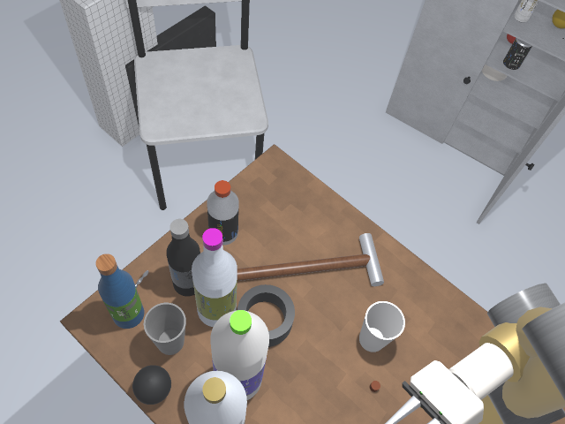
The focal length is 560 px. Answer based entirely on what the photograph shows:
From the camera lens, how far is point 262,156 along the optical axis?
4.264 feet

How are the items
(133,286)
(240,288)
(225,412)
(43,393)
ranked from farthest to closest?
(43,393) > (240,288) > (133,286) > (225,412)

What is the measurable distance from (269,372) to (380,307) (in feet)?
0.785

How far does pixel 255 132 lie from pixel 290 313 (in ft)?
3.282

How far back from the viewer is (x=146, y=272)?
1.127 meters

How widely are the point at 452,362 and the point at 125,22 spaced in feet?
5.119

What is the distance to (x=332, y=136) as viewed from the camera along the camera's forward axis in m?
2.535

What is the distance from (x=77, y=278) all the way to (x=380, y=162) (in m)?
1.338

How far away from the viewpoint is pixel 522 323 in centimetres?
70.7

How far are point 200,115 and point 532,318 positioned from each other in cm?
147.3

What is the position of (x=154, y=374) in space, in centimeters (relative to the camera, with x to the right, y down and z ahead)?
(-22.1, 27.9, 97.0)

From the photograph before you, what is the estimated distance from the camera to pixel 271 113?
2.574m

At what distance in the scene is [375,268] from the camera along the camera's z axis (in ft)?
3.769

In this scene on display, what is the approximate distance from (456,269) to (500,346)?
1.581 metres

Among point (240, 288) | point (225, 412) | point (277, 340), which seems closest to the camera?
point (225, 412)

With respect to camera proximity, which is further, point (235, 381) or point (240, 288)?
point (240, 288)

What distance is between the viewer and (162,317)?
1.025m

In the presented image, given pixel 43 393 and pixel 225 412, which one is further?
pixel 43 393

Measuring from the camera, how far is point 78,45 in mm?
2027

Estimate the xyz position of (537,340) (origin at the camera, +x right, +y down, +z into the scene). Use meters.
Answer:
(0.248, 0.125, 0.549)

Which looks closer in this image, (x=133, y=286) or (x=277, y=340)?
(x=133, y=286)

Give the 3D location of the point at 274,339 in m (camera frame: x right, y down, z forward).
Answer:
(-0.015, 0.236, 1.041)

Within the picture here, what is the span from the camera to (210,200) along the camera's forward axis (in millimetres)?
1071
